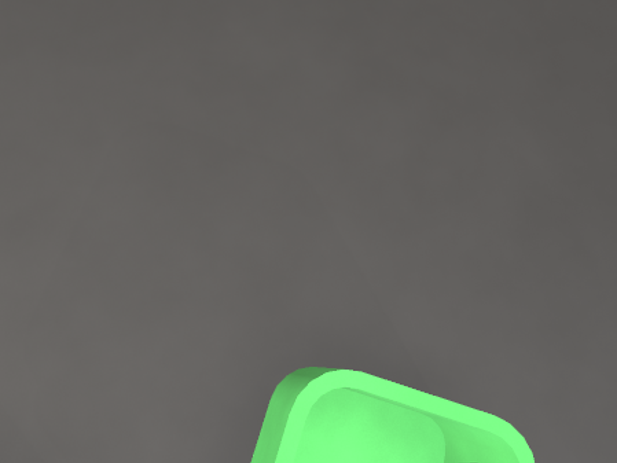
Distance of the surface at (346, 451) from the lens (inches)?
I'd estimate 11.2 inches.
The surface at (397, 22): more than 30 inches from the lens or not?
No
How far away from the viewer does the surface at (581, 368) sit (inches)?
I'd estimate 12.7 inches.
